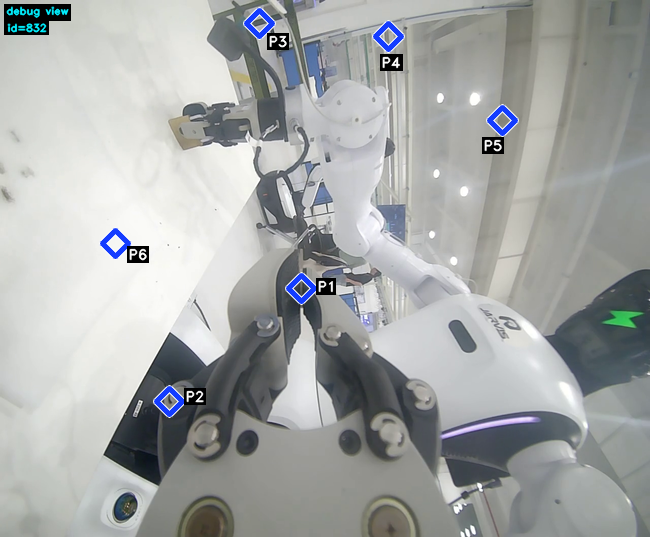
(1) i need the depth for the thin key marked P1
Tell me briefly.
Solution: Roughly 4.7 in from the viewpoint.
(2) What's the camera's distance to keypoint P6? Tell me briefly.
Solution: 9.1 in from the camera.
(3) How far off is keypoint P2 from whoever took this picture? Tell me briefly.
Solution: About 2.8 in.
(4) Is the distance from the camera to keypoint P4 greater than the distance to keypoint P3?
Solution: yes
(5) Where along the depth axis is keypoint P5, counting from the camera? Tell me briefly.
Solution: 142.8 in from the camera.
